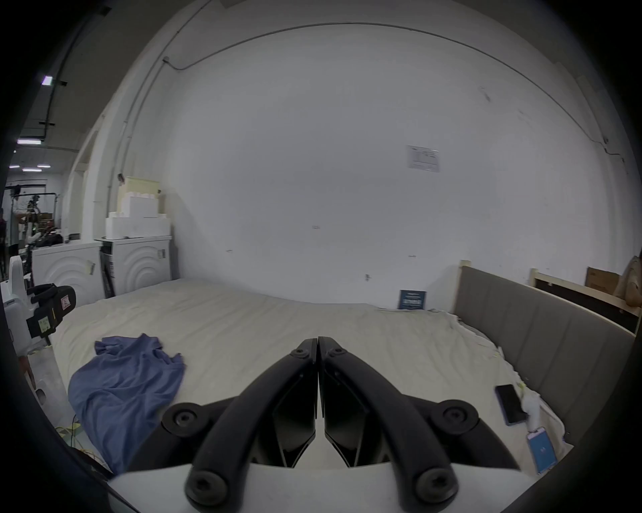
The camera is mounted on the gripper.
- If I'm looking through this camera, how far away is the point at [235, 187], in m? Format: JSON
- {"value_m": 1.246}
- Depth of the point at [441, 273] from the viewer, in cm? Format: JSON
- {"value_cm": 107.0}
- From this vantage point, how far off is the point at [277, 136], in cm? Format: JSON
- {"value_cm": 114.8}
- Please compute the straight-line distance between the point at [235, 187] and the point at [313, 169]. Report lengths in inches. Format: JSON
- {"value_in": 23.2}
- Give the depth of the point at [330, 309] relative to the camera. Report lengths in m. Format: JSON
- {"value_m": 1.055}
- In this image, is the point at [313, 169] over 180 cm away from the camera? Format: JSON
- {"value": false}
